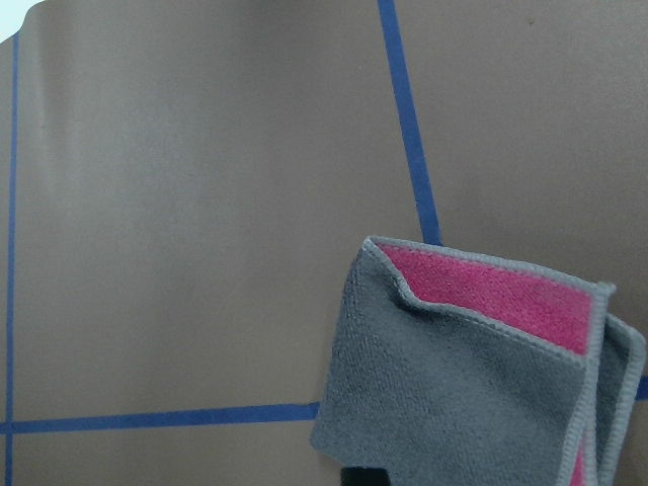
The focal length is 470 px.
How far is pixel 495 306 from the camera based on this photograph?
230 millimetres

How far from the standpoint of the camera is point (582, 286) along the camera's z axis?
0.21 m

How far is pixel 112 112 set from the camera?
0.40 m

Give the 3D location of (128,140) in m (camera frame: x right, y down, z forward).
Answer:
(-0.163, -0.084, 0.388)

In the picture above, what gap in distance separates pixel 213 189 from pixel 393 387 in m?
0.19

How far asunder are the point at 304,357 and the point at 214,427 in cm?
8.3

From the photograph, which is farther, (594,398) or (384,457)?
(384,457)

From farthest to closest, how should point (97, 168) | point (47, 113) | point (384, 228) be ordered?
point (47, 113)
point (97, 168)
point (384, 228)

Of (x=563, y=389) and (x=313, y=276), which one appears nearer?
(x=563, y=389)

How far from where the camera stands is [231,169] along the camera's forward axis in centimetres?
33.2

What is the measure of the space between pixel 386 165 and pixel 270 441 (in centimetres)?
18.3

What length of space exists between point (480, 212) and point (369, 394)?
114 mm

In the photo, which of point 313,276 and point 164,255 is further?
point 164,255

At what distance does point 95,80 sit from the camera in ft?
1.38

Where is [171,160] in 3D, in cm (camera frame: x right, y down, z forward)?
(-11.8, -6.3, 36.1)

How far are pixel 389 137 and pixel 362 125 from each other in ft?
0.07

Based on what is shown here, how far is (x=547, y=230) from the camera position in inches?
9.12

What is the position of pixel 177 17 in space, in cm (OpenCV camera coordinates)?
(-11.9, -18.2, 37.9)

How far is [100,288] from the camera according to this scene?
14.91 inches

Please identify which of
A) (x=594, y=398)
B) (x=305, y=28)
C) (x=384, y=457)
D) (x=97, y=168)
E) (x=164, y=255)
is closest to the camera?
(x=594, y=398)

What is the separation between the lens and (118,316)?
1.195 feet

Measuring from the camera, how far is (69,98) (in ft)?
1.43

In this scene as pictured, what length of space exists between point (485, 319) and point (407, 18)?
0.18 m
